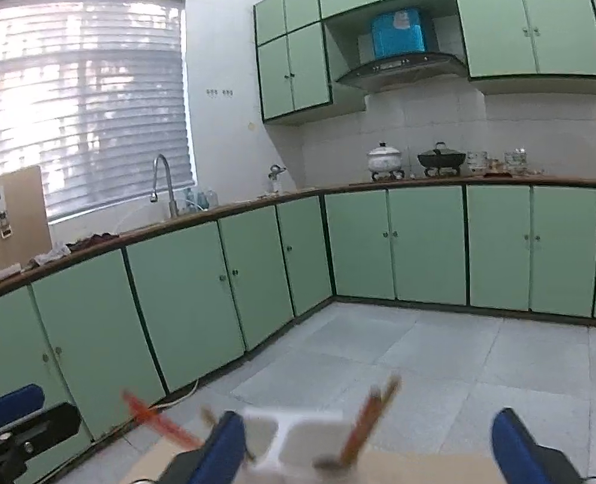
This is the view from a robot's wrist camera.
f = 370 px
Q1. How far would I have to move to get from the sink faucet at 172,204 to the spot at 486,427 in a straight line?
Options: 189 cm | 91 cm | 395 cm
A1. 189 cm

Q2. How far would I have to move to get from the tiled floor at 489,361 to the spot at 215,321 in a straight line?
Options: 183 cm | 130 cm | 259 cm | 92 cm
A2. 130 cm

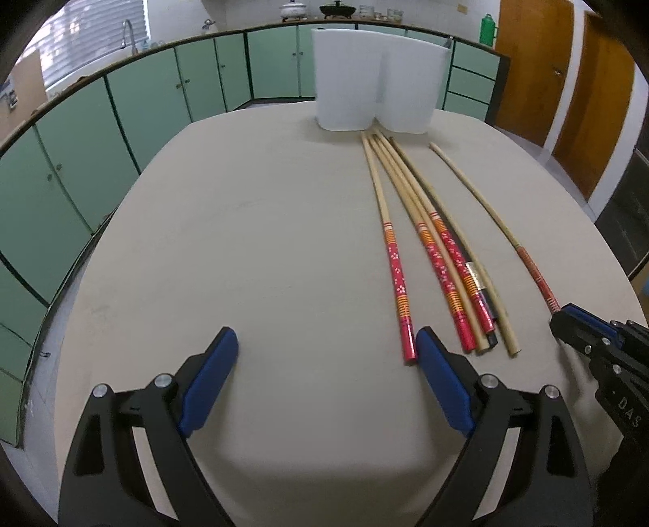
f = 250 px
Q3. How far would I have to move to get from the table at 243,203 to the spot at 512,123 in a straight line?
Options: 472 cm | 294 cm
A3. 294 cm

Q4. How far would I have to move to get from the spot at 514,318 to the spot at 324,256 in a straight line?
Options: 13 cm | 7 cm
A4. 13 cm

